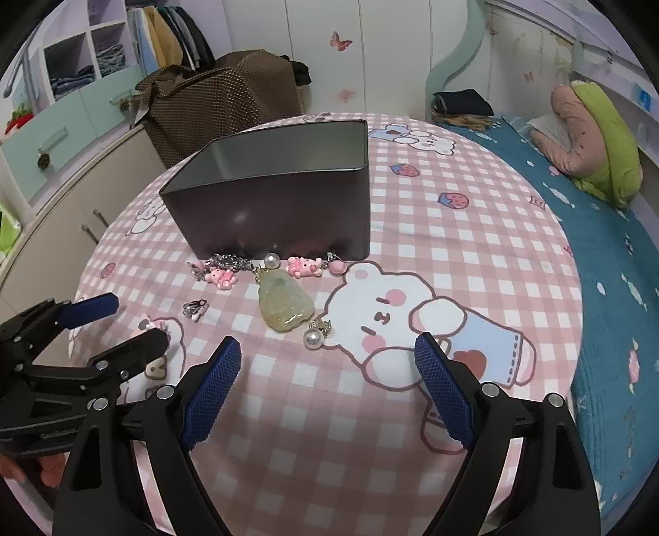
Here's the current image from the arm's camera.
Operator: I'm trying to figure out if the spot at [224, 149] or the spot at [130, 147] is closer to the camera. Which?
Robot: the spot at [224, 149]
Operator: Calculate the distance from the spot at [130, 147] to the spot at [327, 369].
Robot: about 104 centimetres
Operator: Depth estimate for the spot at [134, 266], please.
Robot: about 20 centimetres
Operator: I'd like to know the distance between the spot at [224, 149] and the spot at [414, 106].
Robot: about 153 centimetres
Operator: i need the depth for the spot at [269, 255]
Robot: about 18 centimetres
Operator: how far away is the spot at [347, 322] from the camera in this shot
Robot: about 14 centimetres
